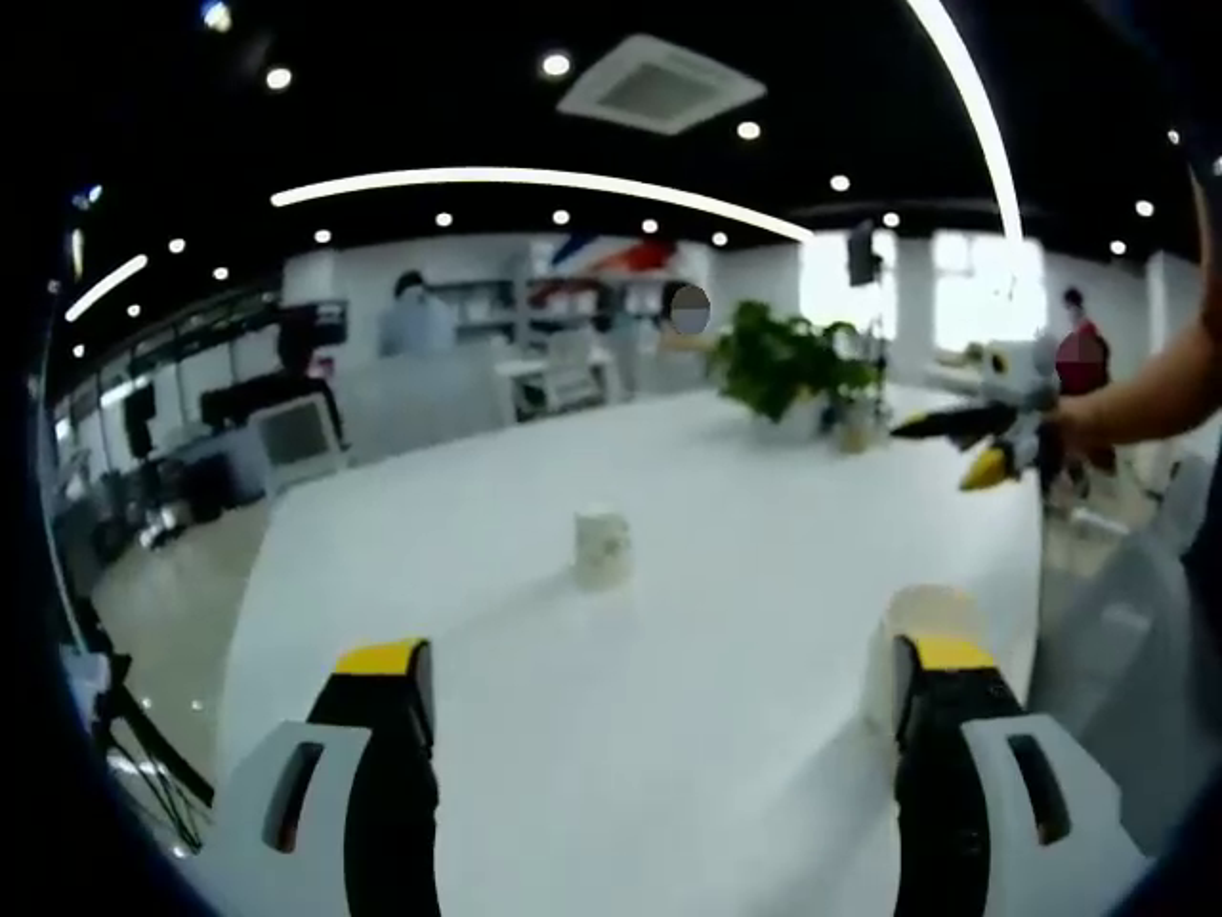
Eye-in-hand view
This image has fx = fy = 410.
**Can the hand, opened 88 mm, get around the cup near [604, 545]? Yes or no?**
yes

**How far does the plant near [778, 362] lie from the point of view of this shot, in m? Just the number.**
0.735

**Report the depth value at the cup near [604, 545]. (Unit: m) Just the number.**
0.397

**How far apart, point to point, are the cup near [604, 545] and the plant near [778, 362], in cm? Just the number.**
52.5

